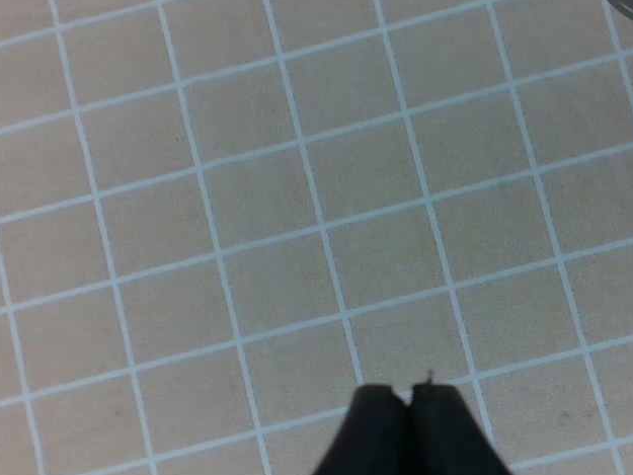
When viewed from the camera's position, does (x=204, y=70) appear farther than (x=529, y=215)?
Yes

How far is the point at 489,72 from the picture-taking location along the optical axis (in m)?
0.395

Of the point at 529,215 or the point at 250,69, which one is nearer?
the point at 529,215

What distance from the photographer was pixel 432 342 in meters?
0.387

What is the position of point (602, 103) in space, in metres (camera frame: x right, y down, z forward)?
(0.123, -0.058, 0.385)

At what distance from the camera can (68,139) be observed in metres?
0.422

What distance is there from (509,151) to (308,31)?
0.344 ft

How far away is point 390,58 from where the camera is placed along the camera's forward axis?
402mm

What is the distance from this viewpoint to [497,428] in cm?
37.9

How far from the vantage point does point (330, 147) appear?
15.85 inches

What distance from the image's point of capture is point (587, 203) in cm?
38.2

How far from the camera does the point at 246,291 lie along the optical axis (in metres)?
0.402

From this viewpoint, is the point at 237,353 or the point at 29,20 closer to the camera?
the point at 237,353

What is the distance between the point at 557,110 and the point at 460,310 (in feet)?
0.315

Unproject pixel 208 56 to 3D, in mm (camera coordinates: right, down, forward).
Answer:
(-48, -82, 416)

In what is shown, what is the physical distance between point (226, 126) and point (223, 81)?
0.80 inches

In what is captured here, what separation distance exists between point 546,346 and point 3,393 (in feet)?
0.776

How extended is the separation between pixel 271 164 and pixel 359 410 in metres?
0.305

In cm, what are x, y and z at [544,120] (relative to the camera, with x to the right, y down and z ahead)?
(9.8, -5.1, 38.9)

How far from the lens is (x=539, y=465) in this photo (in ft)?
1.230
